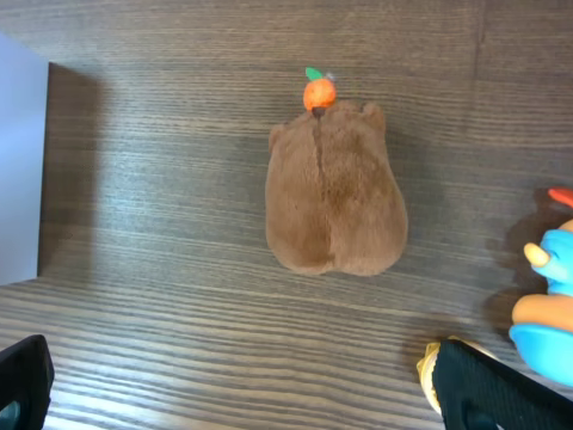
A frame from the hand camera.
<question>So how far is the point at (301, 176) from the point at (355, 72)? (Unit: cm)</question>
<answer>12.6</answer>
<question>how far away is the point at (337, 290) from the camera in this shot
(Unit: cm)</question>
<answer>29.2</answer>
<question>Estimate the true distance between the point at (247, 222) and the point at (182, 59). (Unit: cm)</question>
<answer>14.4</answer>
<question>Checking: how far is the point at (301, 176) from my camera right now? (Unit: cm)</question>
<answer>21.2</answer>
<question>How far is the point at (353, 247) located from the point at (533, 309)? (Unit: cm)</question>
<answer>13.2</answer>
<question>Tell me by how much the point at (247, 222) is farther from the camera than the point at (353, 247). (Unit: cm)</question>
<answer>8.6</answer>
